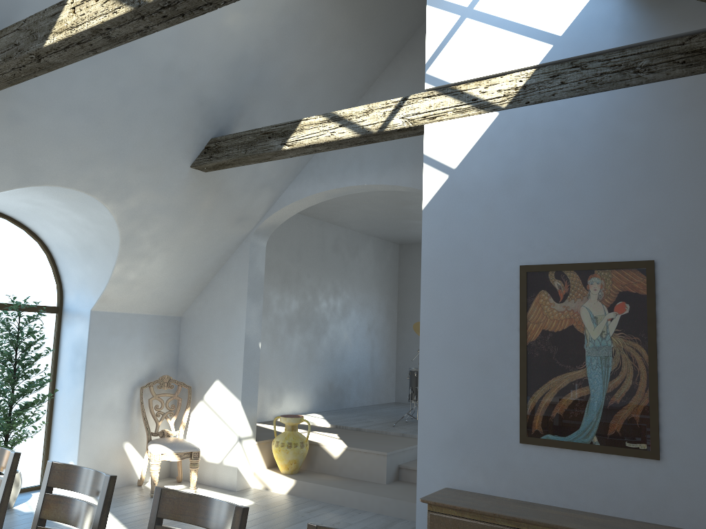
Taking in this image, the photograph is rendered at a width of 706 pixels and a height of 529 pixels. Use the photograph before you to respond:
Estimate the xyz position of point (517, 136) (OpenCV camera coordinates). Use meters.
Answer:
(1.03, -0.80, 3.82)

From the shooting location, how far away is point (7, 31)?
11.5 feet

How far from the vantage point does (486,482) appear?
3.66 metres

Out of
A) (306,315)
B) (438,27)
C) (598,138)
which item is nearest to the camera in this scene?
(598,138)

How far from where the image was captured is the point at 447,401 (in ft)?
12.6

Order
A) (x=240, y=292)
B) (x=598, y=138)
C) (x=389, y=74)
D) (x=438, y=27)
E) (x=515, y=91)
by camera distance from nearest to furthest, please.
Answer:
1. (x=598, y=138)
2. (x=515, y=91)
3. (x=438, y=27)
4. (x=389, y=74)
5. (x=240, y=292)

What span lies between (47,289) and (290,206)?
2661mm

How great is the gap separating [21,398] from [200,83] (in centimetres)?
336

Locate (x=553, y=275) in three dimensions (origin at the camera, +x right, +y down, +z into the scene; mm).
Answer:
(1175, 63, 3587)

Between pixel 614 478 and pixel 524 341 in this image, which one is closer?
pixel 614 478

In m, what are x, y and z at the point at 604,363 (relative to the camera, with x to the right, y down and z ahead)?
(1.39, 0.55, 3.37)

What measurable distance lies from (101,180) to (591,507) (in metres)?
4.30

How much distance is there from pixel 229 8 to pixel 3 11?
1.51 metres

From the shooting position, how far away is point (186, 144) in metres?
5.28

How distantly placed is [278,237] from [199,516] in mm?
6544

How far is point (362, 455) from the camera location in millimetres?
6419

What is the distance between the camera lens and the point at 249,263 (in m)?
6.67

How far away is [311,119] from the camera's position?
478 centimetres

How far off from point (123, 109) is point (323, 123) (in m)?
1.53

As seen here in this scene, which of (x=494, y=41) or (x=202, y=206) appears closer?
(x=494, y=41)

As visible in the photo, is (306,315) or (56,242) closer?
(56,242)

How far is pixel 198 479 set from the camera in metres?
6.68

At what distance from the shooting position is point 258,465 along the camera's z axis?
6668 mm
